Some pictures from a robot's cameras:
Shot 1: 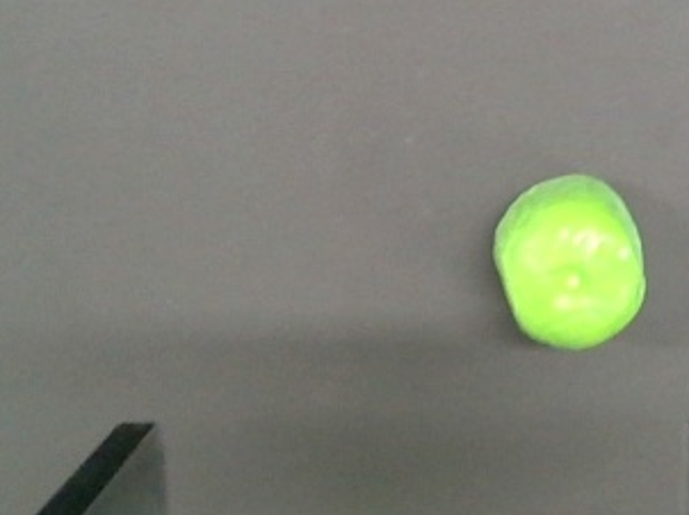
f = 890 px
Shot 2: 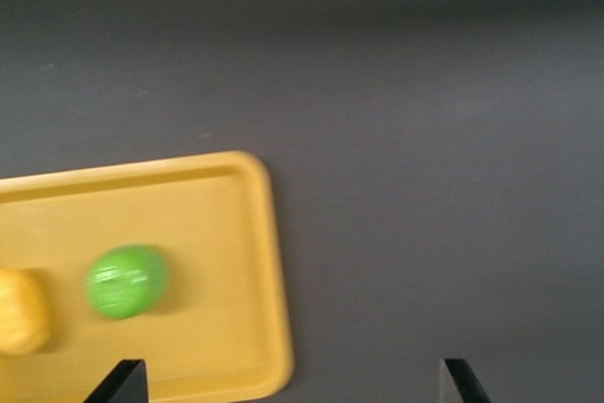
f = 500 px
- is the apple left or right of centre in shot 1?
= right
